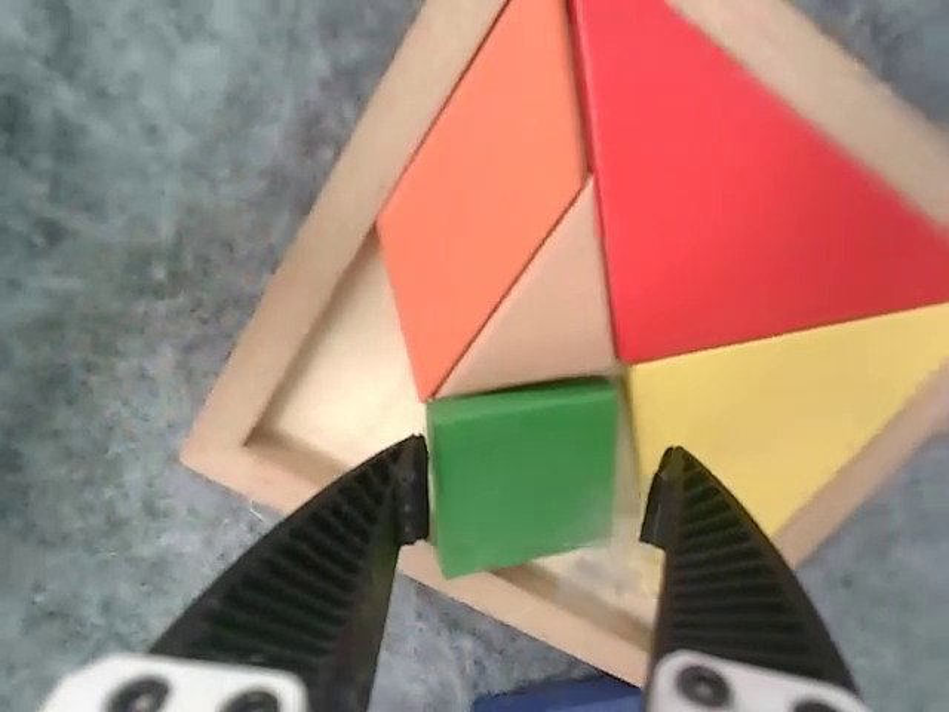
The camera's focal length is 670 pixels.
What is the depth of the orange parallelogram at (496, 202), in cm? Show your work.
Actual size ~ 2.6 cm
Opposite edges: (417, 154), (548, 234)
Apparent size = sqrt((548 - 417)**2 + (234 - 154)**2) = 153 px
Distance from the camera = focal length * actual size / apparent size = 670 * 2.6 / 153 = 11.4 cm
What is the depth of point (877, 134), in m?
0.11
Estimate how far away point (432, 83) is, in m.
0.11
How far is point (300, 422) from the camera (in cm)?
13.8
